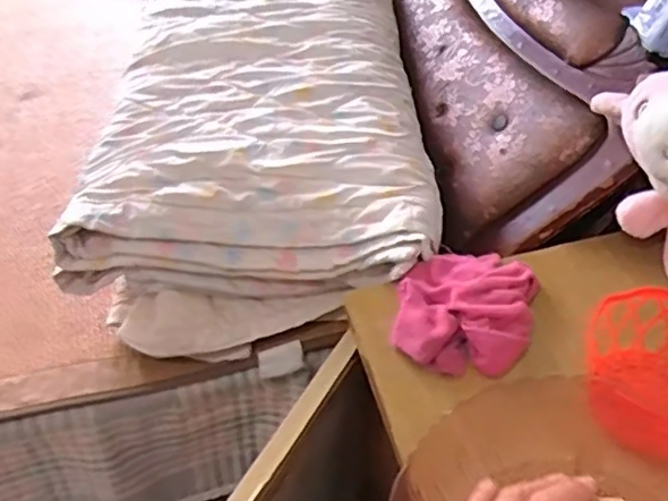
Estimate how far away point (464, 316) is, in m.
0.63
